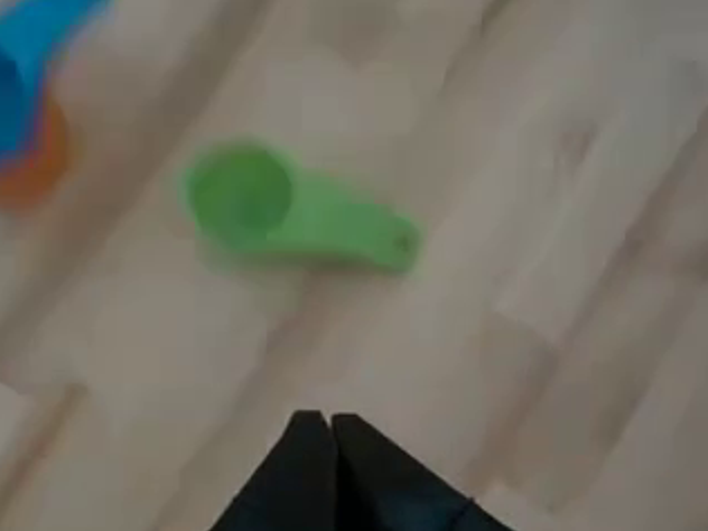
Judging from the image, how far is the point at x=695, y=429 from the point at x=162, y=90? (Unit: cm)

35.5cm.

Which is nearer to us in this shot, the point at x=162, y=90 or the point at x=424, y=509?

The point at x=424, y=509.

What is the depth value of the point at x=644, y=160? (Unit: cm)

44.2cm.

